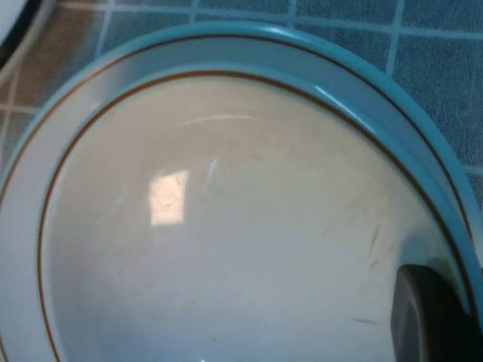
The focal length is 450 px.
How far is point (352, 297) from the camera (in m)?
0.132
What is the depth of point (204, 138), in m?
0.135
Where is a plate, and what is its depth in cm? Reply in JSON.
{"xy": [231, 181], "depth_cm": 13.8}
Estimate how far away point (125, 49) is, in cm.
16.4
